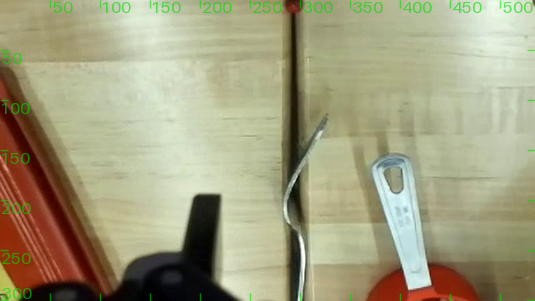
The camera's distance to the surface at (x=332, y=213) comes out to 34.4 centimetres.
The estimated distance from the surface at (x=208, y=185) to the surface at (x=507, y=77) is 17.2 centimetres.
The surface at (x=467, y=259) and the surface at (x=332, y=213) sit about 8.5 centimetres from each other.
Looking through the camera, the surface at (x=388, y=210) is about 31.0 centimetres away.
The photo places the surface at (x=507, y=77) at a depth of 31.3 centimetres.
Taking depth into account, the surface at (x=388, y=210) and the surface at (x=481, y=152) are 6.4 centimetres apart.
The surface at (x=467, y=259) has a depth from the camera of 35.0 centimetres.
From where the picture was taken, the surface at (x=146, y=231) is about 35.2 centimetres away.
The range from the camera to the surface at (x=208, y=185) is 34.1 centimetres.
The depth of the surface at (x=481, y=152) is 32.8 centimetres.
